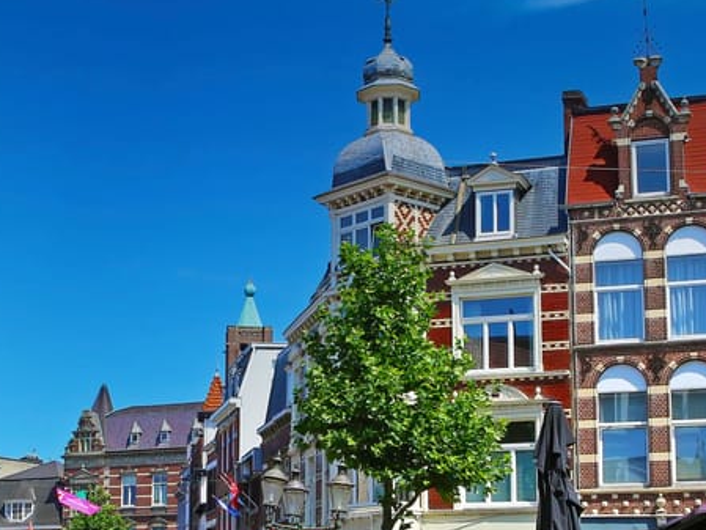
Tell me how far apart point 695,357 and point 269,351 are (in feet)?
108

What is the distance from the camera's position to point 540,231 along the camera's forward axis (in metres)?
38.0

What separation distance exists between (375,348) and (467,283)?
28.7 feet

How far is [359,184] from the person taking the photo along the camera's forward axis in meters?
41.6

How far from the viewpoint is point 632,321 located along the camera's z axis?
35.3 m

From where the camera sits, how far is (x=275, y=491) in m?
26.9

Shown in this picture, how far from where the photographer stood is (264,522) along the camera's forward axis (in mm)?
43299

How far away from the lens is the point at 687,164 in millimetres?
35457

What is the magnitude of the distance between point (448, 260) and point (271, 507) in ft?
24.6

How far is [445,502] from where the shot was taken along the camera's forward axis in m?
33.9

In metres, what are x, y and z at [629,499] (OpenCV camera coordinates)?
(6.25, 5.29, 34.30)

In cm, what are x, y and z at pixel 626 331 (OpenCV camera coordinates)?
(635, 153, 3533)

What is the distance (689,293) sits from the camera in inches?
1369

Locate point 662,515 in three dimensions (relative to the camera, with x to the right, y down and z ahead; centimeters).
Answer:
(695, 561, 3402)

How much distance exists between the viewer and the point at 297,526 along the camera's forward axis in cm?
3102
